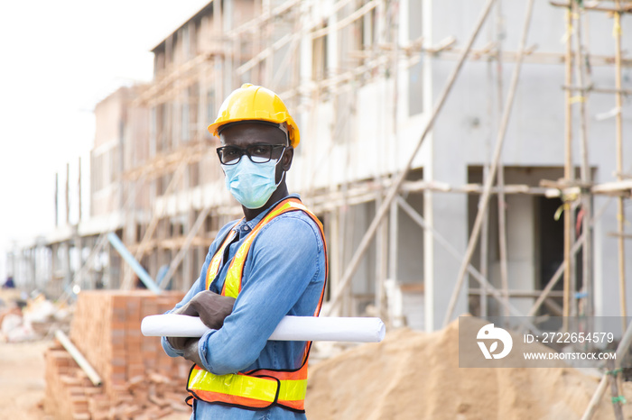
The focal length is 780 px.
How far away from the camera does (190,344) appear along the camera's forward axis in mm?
2281

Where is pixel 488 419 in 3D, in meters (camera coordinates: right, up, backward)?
(1.24, -1.50, -5.55)

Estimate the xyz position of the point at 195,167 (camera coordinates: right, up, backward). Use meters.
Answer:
(-3.53, 1.26, -22.72)

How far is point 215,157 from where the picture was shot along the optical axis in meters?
18.6

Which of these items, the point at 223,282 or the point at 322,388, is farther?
the point at 322,388

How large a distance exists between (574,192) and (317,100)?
22.1 feet

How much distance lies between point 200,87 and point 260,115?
20198 mm

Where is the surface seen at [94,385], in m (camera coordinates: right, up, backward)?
(-2.33, -1.85, -8.16)

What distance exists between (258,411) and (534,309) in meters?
8.41

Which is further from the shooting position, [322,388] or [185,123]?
[185,123]

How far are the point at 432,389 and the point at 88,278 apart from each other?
85.1ft

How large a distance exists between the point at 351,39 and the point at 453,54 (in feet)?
10.1

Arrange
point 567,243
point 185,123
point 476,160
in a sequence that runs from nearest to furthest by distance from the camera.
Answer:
point 567,243
point 476,160
point 185,123

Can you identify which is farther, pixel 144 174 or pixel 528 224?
pixel 144 174

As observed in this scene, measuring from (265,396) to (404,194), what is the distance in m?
10.0

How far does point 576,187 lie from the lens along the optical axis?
768 centimetres

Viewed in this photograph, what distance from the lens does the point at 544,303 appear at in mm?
12648

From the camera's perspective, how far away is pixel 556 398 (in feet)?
18.2

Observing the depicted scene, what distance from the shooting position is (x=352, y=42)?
46.7 feet

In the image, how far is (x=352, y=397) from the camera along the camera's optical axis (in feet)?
21.0

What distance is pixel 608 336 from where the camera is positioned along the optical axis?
8859 millimetres

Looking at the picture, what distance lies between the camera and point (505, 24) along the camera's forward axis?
11.6 m

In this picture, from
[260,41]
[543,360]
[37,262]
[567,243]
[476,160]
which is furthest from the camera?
[37,262]
